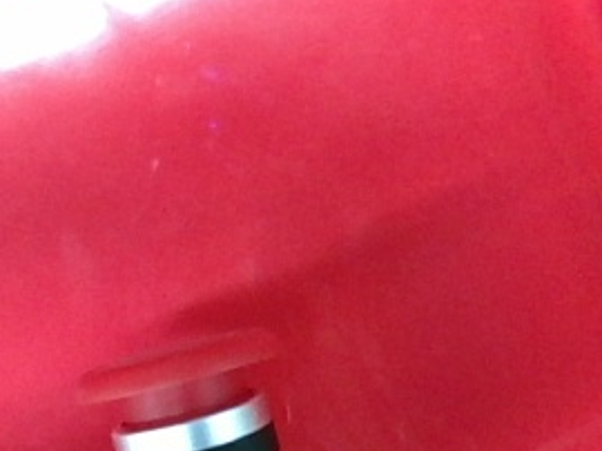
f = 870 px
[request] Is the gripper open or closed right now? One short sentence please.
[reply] I can't tell from this view, since no pair of fingers or jaws is clearly visible.
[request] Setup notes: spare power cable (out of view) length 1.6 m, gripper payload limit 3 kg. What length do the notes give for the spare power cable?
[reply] 1.6 m
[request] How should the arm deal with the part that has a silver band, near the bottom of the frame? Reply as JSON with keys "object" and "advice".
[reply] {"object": "part with a red disc-like top, a silver band and a black section", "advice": "approach slowly and don't press on the top until it's clear what the part is"}
[request] Checking: how far is the spot located at x=511, y=175 from my camera right now, in cm?
[reply] 21.2 centimetres
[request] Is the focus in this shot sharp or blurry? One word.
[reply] Blurry
